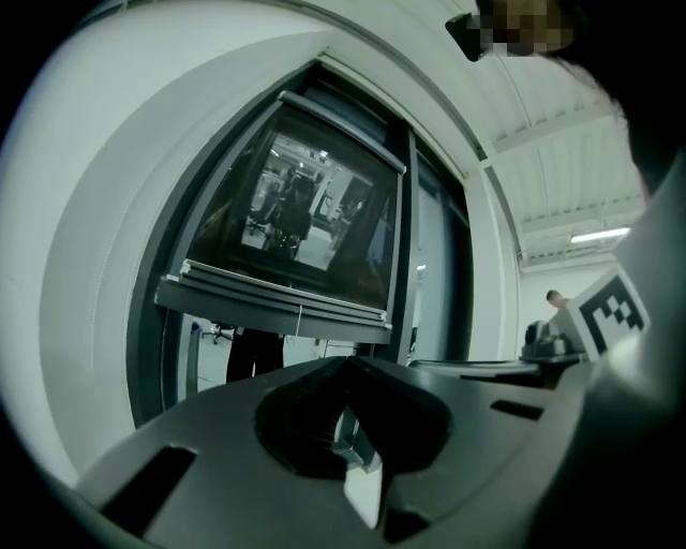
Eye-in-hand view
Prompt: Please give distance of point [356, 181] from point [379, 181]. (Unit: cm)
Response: 14.0

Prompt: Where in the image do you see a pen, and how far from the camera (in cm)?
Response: pen not visible

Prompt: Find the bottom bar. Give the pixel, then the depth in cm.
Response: [278, 302], 40.0 cm

